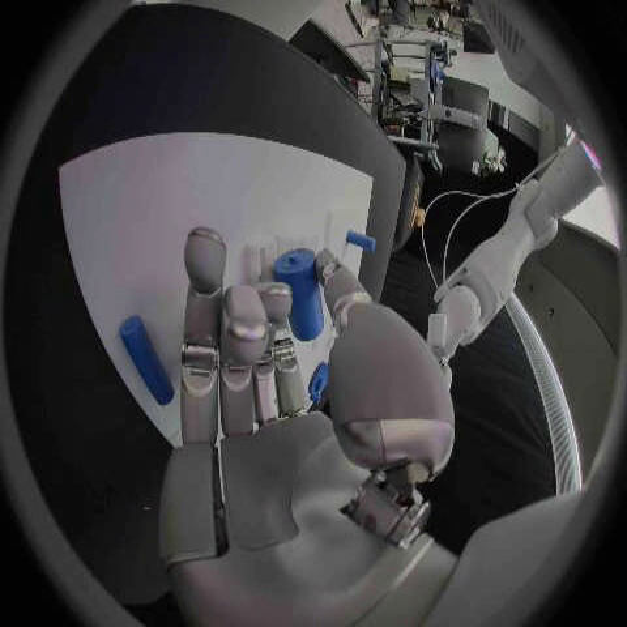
Judging by eye, the point at (239, 166) is 10.4 centimeters from the camera.
Along the camera's viewing axis, the point at (165, 230) is 7.9 centimeters out.
Seen from the camera, the point at (306, 293) lies at a depth of 14.6 centimeters.
The z-distance from the camera to the point at (161, 293) is 8.8 centimeters.
